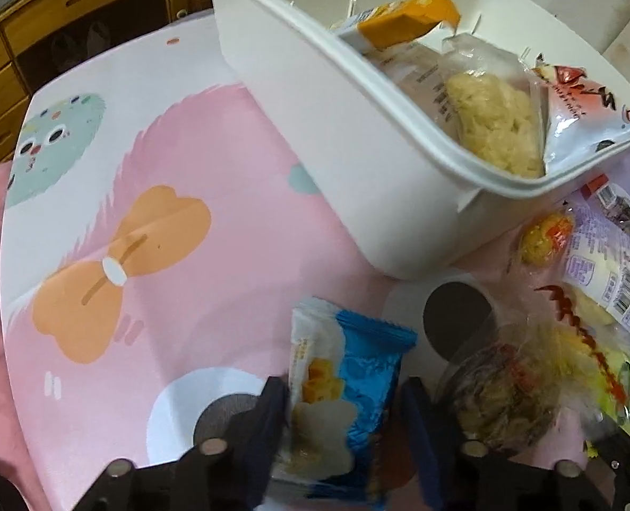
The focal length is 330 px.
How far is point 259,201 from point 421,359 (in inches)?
4.19

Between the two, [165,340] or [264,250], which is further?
[264,250]

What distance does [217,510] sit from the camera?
50 mm

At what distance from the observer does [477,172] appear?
0.07 metres

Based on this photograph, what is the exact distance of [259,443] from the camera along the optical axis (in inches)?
2.80

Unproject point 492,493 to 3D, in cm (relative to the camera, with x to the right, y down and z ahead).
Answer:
(3.7, 4.8, 4.7)

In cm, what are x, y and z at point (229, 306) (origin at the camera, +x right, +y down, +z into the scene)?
(-3.7, 2.1, 13.5)

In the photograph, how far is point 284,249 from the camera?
149mm

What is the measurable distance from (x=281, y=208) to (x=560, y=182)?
121 millimetres

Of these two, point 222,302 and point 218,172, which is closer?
point 222,302

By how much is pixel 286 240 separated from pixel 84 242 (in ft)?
0.36

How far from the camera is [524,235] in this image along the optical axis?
0.15m

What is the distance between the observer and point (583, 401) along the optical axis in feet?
0.38

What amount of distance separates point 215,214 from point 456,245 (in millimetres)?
110

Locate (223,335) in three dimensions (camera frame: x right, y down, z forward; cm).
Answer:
(-3.9, 3.2, 13.0)

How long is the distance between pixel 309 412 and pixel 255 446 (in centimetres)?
2.8

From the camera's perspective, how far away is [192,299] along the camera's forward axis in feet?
0.44

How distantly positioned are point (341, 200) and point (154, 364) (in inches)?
4.20

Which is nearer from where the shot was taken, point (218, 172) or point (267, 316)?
point (267, 316)

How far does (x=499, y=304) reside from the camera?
14.6 centimetres

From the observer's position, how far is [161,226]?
0.493 feet
